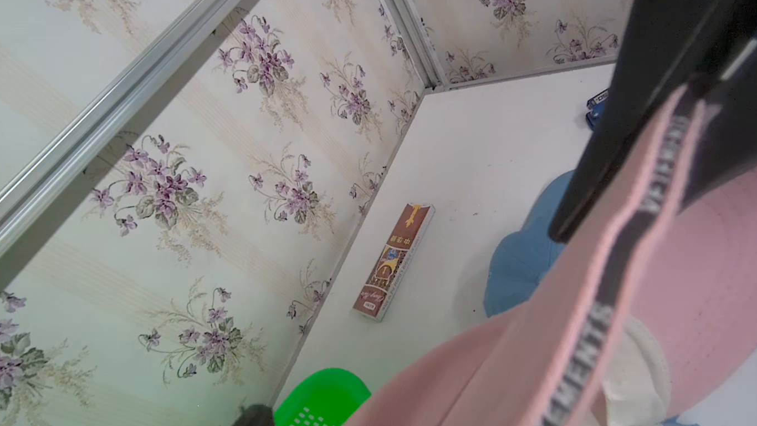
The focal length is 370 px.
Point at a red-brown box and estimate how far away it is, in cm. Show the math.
Pixel: (396, 263)
Edges: (365, 315), (422, 205)
Apparent size = √((422 − 365)² + (315 − 205)²) = 124 px
True size ≈ 18.6 cm
Depth = focal length × true size ÷ apparent size = 370 × 18.6 ÷ 124 = 55.5 cm
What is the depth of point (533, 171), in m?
0.56
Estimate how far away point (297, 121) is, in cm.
61.8
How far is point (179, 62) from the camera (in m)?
0.43
